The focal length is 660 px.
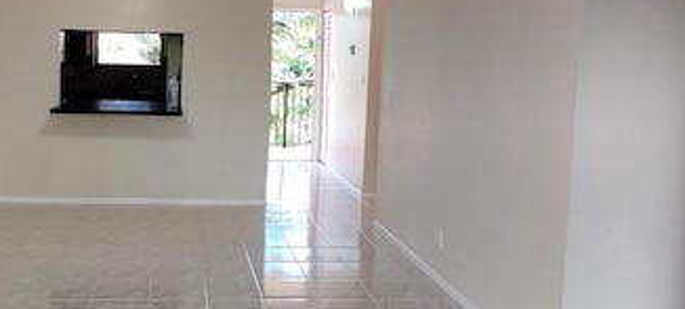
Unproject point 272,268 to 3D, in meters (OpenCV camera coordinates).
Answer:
(-0.47, 0.74, 4.34)

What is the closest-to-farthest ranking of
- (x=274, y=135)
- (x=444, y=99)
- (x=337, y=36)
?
(x=444, y=99)
(x=337, y=36)
(x=274, y=135)

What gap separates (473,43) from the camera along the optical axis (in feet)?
12.6

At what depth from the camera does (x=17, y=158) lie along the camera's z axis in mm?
5578

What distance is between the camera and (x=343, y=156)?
24.8 feet

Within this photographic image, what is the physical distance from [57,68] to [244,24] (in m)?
1.74

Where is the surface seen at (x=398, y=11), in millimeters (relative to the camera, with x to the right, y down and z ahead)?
(397, -1069, 4989)

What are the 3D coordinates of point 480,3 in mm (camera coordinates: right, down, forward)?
(736, -836, 3746)

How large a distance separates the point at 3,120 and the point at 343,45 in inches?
147

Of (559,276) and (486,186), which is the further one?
(486,186)

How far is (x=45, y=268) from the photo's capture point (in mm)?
3989

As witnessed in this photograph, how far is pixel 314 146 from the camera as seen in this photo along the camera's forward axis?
8988 mm

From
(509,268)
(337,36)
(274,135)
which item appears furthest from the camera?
(274,135)

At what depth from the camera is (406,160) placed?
15.8 feet

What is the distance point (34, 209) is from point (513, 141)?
4.08 meters

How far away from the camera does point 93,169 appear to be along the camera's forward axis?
5.78 metres

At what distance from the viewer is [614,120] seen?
117 inches

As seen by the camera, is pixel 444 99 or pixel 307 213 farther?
pixel 307 213

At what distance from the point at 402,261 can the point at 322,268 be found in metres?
0.59

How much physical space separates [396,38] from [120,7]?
246 cm

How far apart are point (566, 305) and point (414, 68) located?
207cm

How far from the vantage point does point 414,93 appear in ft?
15.3
